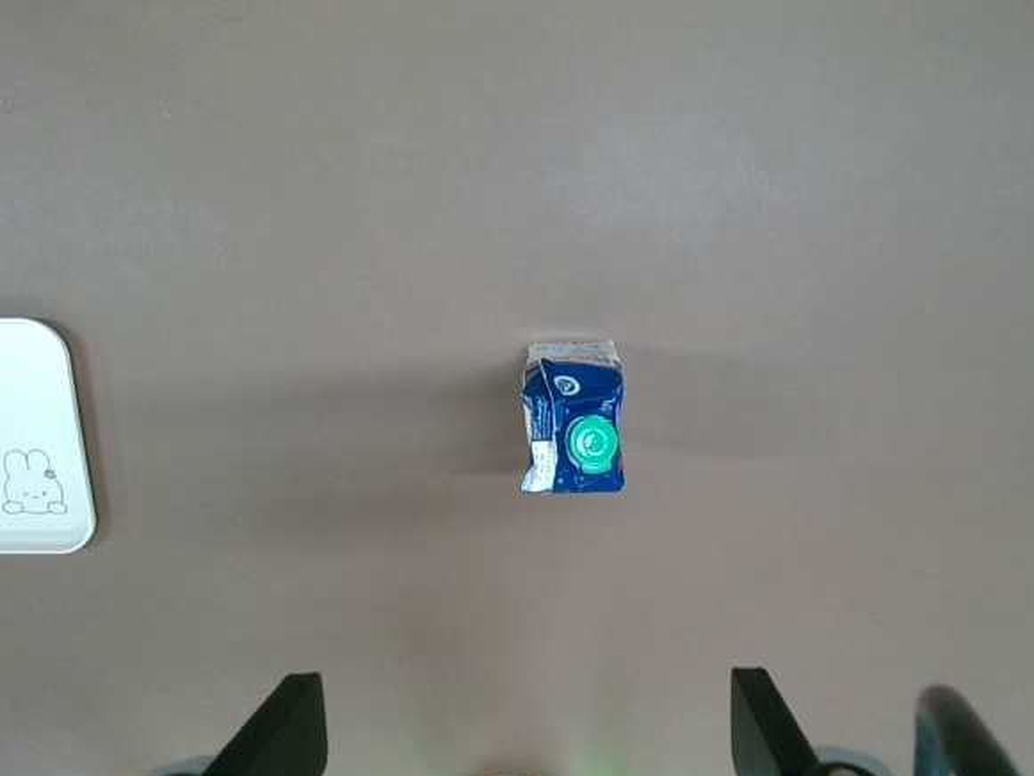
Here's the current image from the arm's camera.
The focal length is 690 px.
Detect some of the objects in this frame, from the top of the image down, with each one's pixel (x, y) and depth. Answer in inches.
blue milk carton: [572, 392], 17.3 in
white plastic tray: [47, 506], 25.4 in

